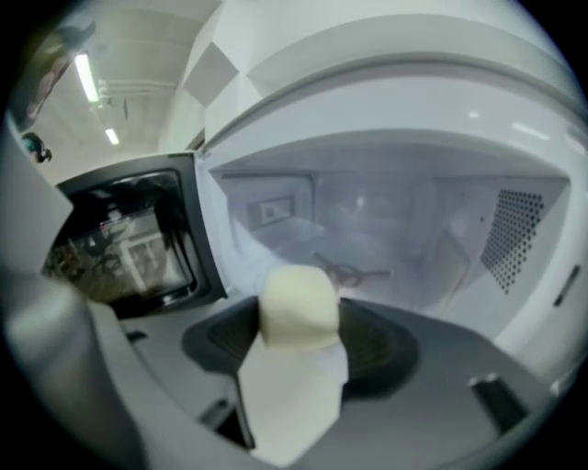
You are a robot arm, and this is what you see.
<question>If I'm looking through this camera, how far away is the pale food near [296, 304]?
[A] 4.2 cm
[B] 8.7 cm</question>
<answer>[B]</answer>
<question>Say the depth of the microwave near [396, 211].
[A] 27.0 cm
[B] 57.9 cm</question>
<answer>[A]</answer>
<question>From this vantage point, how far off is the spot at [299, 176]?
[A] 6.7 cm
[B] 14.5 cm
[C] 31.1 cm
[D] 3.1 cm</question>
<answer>[C]</answer>
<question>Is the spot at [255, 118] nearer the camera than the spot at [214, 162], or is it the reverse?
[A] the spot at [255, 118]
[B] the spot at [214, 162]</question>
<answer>[A]</answer>
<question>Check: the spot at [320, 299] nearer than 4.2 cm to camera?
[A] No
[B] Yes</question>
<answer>[A]</answer>
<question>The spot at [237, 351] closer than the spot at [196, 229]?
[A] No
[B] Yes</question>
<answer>[B]</answer>
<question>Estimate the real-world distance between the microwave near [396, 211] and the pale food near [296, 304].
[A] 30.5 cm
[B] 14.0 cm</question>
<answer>[A]</answer>
